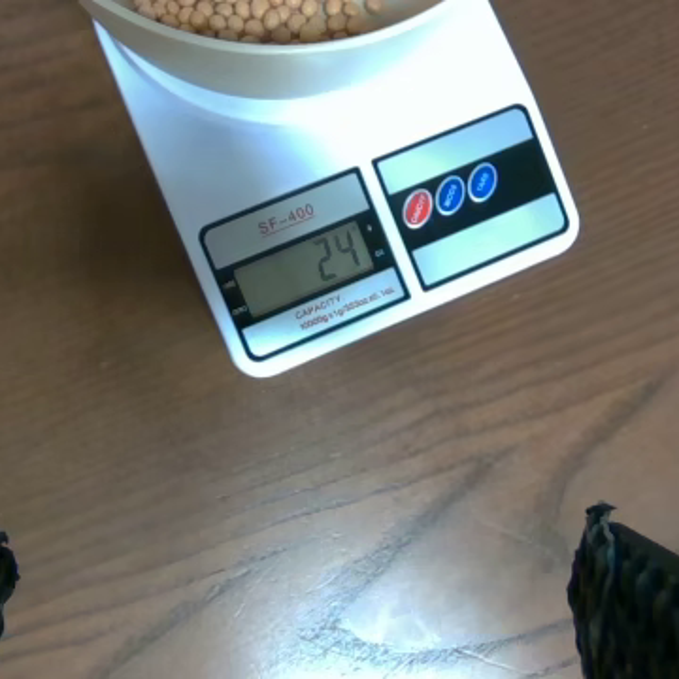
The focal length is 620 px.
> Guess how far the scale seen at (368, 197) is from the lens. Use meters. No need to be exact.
0.24
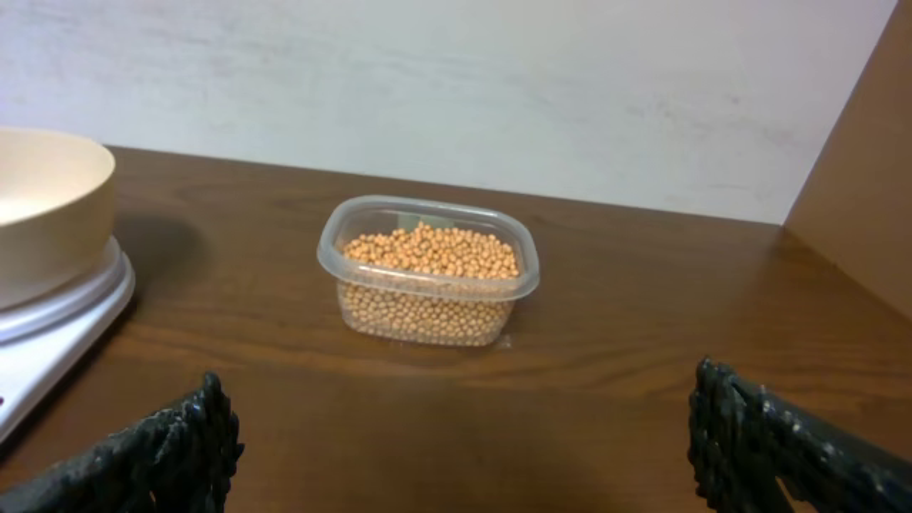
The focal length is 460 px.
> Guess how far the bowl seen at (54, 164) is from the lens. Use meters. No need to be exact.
0.33
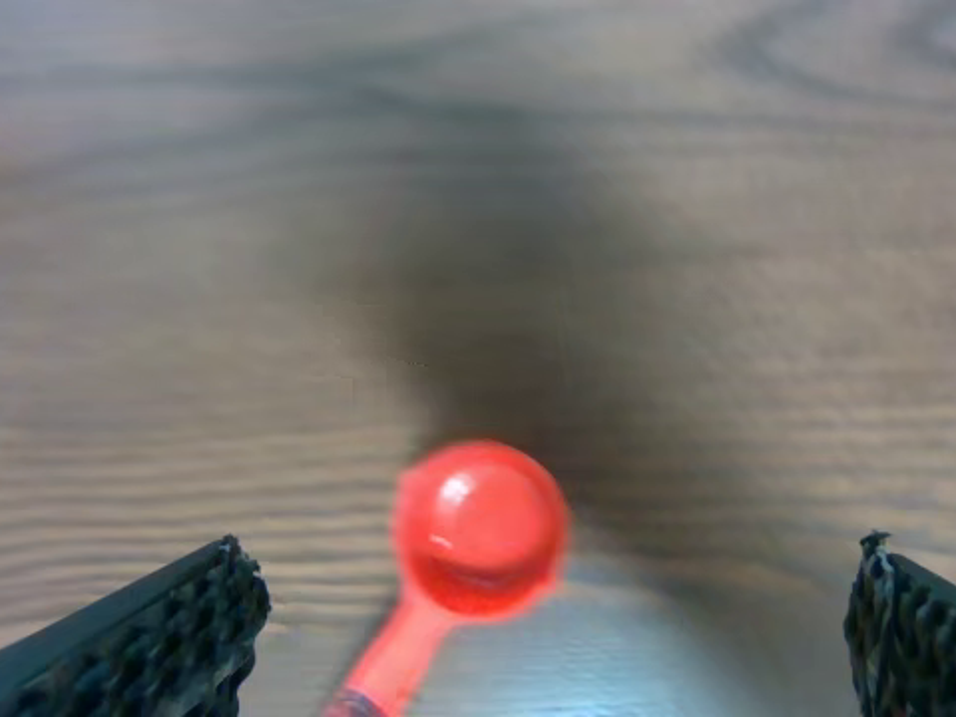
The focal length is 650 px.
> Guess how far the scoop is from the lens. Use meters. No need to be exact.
0.26
